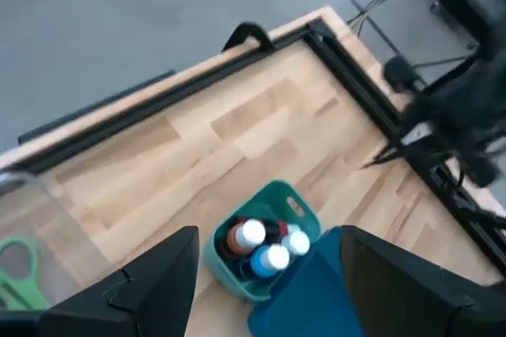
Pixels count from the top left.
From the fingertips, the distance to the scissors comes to 33cm.
